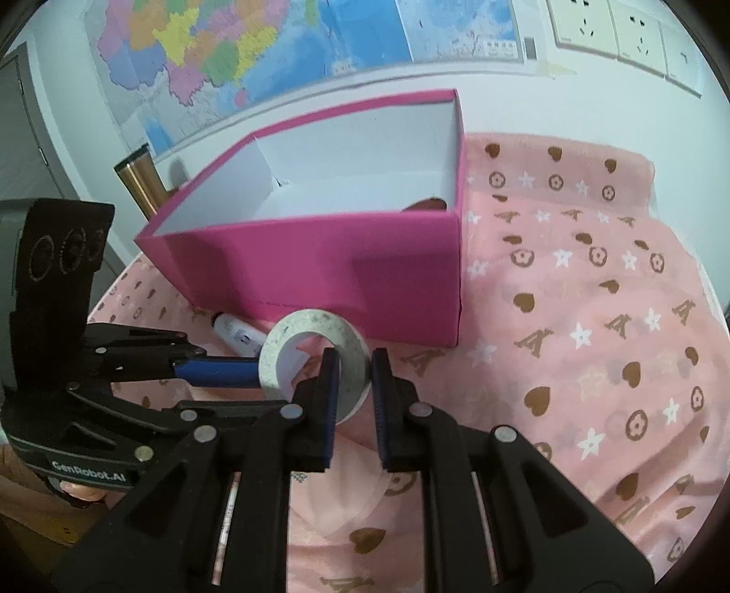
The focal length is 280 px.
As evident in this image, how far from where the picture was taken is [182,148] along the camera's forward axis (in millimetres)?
470

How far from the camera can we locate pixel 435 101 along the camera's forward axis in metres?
0.244

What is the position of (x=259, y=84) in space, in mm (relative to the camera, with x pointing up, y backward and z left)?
(304, -322, 143)

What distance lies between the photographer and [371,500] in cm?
11.7

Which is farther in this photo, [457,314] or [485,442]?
[457,314]

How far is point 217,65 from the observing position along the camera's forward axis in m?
0.303

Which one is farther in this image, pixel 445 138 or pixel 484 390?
pixel 445 138

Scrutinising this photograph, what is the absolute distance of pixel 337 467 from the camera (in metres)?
0.127

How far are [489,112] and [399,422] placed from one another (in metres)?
0.337

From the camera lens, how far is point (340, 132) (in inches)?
12.31

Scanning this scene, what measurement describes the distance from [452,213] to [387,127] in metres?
0.250

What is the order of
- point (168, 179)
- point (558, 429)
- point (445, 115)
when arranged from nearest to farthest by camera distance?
1. point (558, 429)
2. point (445, 115)
3. point (168, 179)

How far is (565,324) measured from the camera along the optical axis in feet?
0.499

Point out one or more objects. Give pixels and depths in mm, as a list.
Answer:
- pink box [320,269]: 148 mm
- pink cloth [593,319]: 143 mm

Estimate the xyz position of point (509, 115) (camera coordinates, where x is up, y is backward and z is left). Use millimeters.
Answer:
(201, -245, -180)

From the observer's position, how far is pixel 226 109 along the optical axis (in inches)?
14.56

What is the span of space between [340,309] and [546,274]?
0.160 m

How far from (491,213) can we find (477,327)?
0.456 ft
